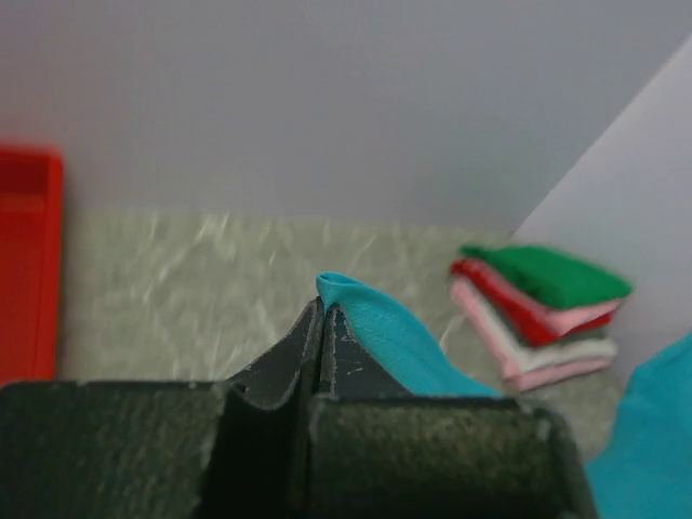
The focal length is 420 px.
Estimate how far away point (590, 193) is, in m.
0.855
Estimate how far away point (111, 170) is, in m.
0.551
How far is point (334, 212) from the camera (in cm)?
75.3
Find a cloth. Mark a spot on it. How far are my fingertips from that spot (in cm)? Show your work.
Where the fingertips would meet: pixel (327, 312), depth ≈ 14.9 cm
Cloth: pixel (551, 276), depth ≈ 70.6 cm
Forward = object depth − fingertip depth = 70.6 − 14.9 = 55.7 cm
Right of the fingertips ≈ 35.4 cm
Down from the fingertips ≈ 0.6 cm
Straight-line distance = √(forward² + right² + down²) = √(55.7² + 35.4² + 0.6²) = 66.0 cm
